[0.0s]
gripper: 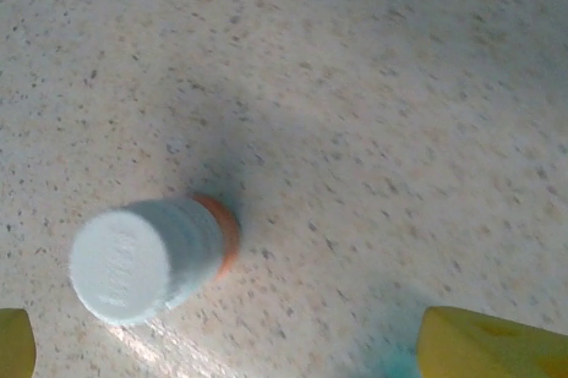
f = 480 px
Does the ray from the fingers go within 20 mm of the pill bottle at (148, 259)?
No.
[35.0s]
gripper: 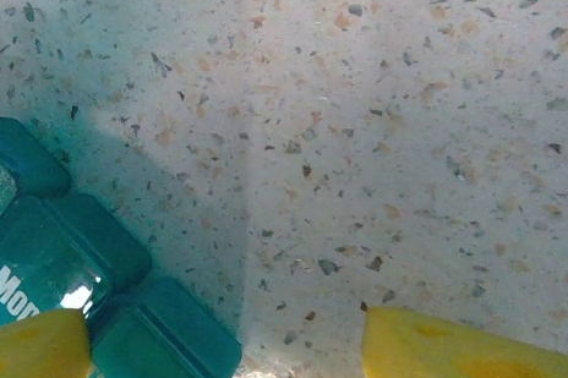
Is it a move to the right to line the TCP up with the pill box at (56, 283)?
No.
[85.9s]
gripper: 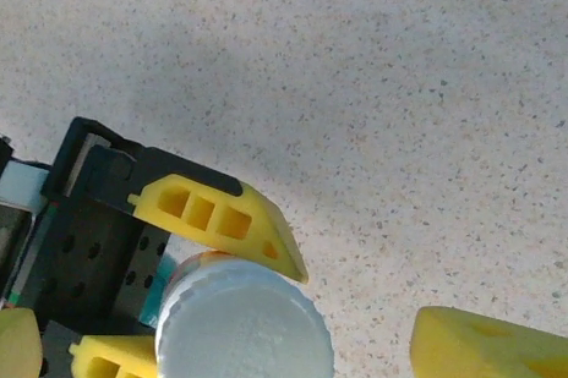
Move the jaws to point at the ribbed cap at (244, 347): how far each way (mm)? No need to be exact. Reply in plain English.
Jog 5 mm to the right and 15 mm down.
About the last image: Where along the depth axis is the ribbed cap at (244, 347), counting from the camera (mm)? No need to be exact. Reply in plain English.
Roughly 108 mm from the viewpoint.
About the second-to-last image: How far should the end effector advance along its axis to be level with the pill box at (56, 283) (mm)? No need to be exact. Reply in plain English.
About 8 mm, forward only.
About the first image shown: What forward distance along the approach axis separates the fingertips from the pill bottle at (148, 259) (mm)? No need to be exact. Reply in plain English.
That'd be 63 mm.
